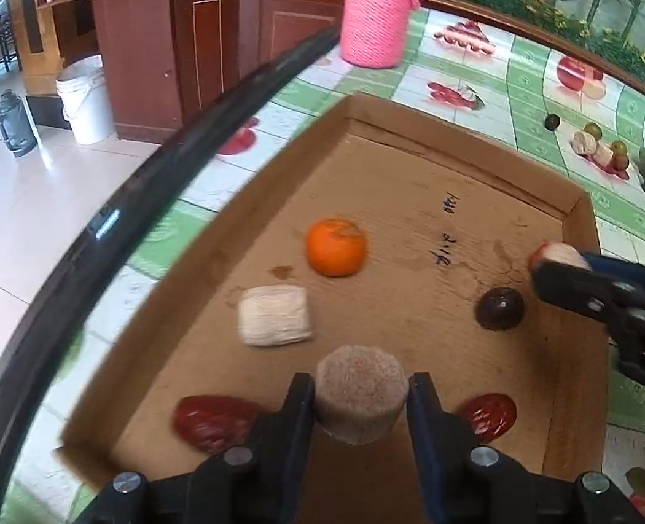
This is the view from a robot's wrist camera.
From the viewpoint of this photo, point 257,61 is 129.6 centimeters away.
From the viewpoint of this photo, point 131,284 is 19.5 centimeters away.
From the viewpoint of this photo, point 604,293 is 11.0 centimeters away.
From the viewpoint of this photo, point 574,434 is 13.7 centimeters away.
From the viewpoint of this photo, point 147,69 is 122.8 centimeters away.
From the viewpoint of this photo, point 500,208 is 25.8 centimeters away.
